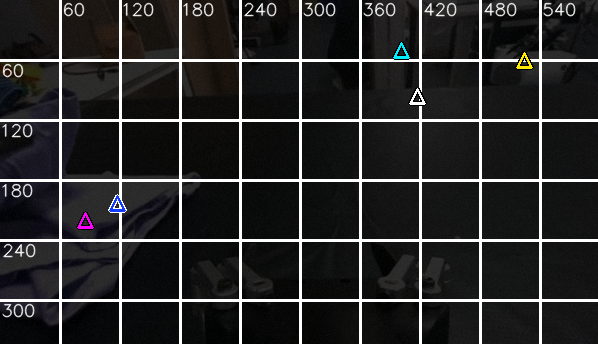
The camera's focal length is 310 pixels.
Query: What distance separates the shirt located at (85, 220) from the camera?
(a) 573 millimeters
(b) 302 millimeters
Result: b
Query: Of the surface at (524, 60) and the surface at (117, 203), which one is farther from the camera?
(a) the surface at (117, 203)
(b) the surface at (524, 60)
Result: b
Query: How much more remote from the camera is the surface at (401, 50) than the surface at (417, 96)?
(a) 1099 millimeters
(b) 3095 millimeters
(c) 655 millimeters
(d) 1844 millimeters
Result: c
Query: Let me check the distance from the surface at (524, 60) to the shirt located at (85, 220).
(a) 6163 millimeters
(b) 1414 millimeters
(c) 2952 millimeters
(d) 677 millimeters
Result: c
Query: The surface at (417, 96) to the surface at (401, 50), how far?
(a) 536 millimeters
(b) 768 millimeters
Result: b
